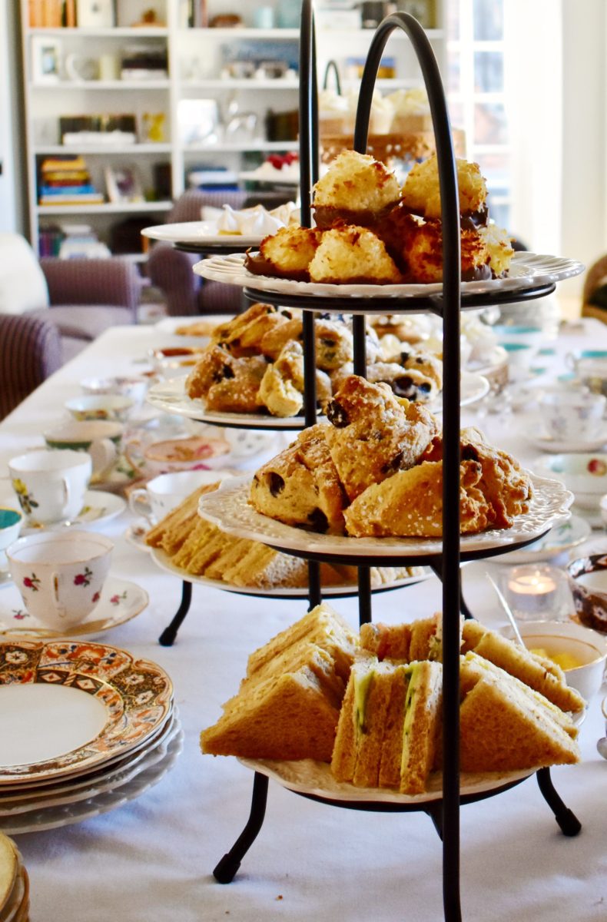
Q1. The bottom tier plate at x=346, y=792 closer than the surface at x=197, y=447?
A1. Yes

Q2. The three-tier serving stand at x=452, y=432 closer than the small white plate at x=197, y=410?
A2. Yes

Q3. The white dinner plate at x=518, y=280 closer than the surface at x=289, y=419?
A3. Yes

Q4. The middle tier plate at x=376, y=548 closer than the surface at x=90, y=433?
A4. Yes

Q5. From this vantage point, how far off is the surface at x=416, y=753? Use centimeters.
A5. Roughly 100.5 centimeters

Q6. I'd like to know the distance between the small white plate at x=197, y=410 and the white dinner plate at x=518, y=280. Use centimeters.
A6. Roughly 47.4 centimeters

